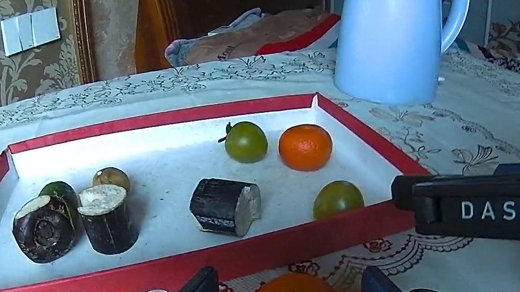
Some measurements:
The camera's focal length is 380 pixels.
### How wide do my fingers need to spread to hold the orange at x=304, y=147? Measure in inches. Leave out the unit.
1.7

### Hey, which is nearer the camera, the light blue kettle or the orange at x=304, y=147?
orange

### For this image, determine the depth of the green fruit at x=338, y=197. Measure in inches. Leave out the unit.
9.0

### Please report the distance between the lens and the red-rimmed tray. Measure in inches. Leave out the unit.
12.7

